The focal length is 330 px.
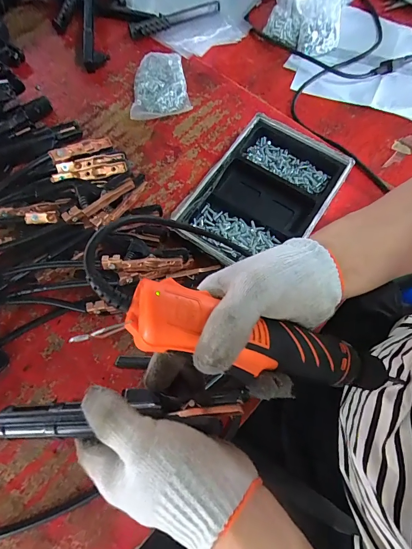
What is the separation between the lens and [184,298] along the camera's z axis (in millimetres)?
222

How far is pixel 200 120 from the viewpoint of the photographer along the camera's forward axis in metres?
0.516

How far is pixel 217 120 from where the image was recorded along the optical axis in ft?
1.711

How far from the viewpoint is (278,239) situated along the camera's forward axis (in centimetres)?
42.6

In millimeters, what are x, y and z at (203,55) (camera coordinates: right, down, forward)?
(-4, -373, 561)

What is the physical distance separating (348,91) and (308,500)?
23.72 inches

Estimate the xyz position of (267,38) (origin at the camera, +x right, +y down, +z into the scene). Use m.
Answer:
(0.106, -0.407, 0.569)

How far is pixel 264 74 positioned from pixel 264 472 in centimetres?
60.4

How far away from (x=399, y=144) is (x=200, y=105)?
31.8cm

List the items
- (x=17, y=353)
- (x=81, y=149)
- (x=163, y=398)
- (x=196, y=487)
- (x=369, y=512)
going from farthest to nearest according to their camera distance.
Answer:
(x=81, y=149) > (x=17, y=353) > (x=369, y=512) > (x=163, y=398) > (x=196, y=487)

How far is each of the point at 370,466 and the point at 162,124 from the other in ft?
1.667

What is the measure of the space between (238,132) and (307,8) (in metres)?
0.242

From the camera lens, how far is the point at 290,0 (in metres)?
0.536

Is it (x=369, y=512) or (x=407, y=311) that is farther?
(x=407, y=311)

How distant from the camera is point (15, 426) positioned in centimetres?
28.0

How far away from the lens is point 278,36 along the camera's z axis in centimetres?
56.3

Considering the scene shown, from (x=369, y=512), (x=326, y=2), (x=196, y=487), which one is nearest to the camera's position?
(x=196, y=487)

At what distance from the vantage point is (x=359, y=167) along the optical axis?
1.563 ft

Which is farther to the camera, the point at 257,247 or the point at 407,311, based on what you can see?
the point at 407,311

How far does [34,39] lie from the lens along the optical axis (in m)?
0.565

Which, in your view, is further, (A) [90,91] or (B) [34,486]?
(A) [90,91]

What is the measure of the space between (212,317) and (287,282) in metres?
0.056

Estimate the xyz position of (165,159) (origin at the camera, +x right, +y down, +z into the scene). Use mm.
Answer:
(-61, -172, 493)
